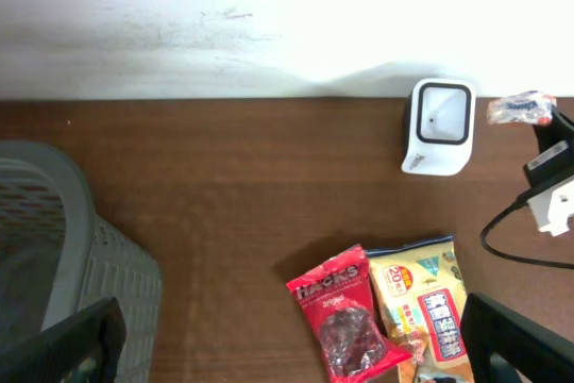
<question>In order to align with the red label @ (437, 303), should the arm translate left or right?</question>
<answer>Right.</answer>
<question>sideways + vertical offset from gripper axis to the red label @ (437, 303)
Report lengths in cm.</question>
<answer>18.6 cm right / 25.7 cm down.</answer>
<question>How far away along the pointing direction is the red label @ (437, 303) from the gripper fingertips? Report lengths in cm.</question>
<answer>27.0 cm.</answer>
